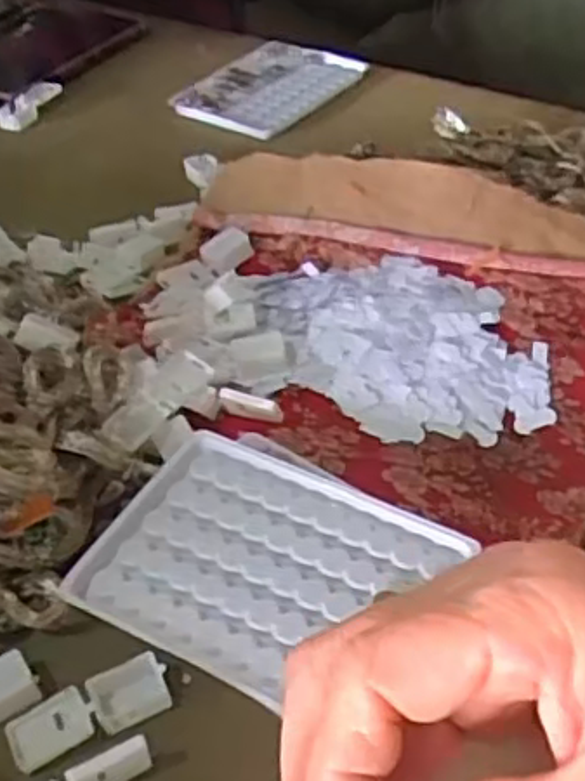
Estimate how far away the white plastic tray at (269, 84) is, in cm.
71.6
